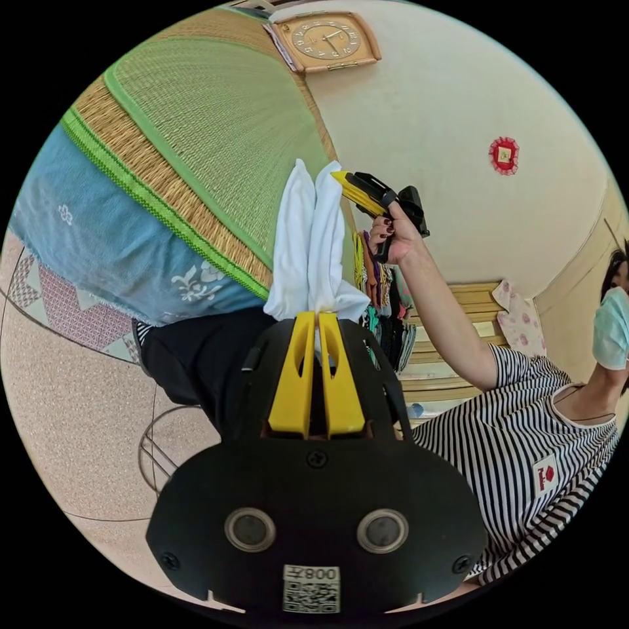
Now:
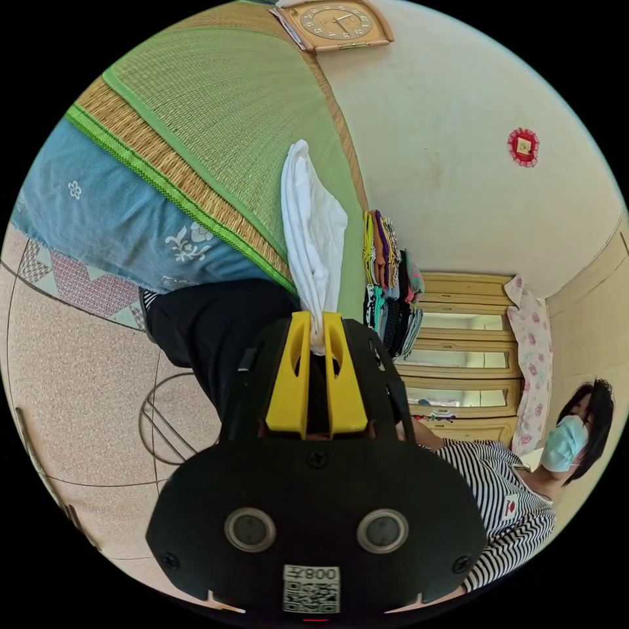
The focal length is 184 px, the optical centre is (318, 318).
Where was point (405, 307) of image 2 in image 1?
[398, 324]
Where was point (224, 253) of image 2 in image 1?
[235, 292]
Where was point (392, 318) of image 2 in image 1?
[386, 336]
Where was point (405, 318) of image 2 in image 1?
[399, 335]
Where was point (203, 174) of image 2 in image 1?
[212, 206]
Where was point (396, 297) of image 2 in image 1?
[388, 314]
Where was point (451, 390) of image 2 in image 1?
[446, 400]
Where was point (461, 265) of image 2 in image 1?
[448, 277]
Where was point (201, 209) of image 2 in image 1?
[213, 247]
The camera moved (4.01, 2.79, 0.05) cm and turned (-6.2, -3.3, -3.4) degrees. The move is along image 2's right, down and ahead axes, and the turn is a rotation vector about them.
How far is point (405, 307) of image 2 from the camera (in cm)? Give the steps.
In image 1: (398, 324)
Lens distortion: small
With the camera's turn undone = (398, 324) rotated by (6.2, 3.3, 3.4) degrees = (411, 309)
Disparity in x = 411 - 405 = 6 px, too small to triangulate
Depth ≈ 156.9 cm
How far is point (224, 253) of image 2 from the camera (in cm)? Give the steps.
In image 1: (235, 292)
Lens distortion: too large to triangulate
Depth ≈ 24.4 cm
